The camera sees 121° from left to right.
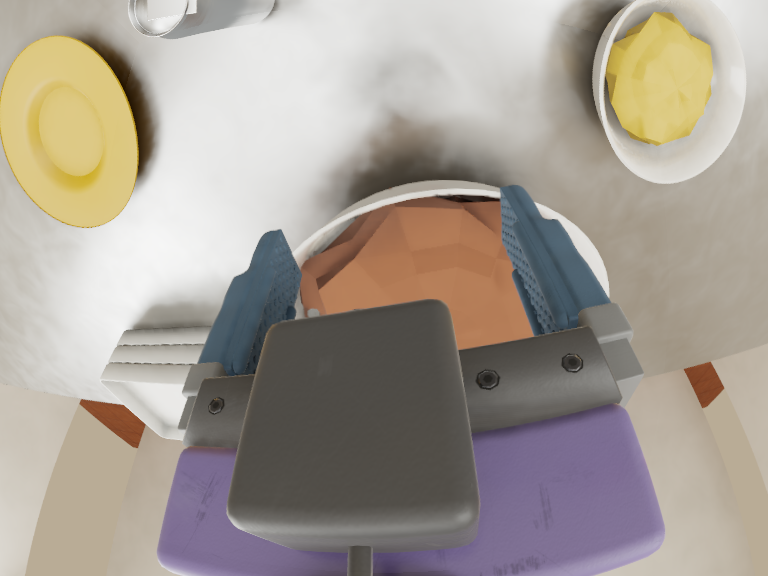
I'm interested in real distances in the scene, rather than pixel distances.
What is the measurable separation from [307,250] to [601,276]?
0.228m

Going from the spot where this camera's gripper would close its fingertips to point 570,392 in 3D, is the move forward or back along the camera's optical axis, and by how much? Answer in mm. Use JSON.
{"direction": "back", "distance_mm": 96}

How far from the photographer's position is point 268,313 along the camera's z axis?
12.8cm

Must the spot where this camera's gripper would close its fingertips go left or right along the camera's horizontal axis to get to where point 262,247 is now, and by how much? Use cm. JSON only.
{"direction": "left", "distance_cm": 5.4}

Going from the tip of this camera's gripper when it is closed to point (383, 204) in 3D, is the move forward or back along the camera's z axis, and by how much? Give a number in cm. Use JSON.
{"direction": "forward", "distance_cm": 4.9}

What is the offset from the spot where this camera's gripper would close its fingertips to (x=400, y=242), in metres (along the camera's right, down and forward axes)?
(0.008, -0.009, 0.103)

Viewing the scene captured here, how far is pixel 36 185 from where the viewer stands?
0.246 metres

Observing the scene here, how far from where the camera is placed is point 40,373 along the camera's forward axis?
0.559 m

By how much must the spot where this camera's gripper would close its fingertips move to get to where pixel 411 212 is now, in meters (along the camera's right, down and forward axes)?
(0.015, -0.028, 0.091)

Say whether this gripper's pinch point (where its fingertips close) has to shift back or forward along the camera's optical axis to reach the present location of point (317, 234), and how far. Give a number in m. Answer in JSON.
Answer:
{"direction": "forward", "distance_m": 0.063}

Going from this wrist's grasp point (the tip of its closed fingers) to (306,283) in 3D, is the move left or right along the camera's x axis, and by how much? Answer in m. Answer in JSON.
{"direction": "left", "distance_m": 0.070}

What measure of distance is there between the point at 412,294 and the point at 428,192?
0.321ft

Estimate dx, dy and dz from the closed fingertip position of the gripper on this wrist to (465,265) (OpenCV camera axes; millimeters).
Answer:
(55, 8, 104)

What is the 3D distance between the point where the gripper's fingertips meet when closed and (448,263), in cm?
11.2

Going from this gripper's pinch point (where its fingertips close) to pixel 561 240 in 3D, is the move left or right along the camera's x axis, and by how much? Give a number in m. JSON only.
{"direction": "right", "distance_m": 0.053}

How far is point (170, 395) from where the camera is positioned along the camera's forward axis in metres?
0.424

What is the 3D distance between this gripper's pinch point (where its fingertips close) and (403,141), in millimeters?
144

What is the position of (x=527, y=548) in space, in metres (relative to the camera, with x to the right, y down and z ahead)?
(0.022, 0.039, 0.042)

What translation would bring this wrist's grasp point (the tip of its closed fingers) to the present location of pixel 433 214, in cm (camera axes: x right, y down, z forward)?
(3.0, -2.7, 9.2)

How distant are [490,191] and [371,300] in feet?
0.430
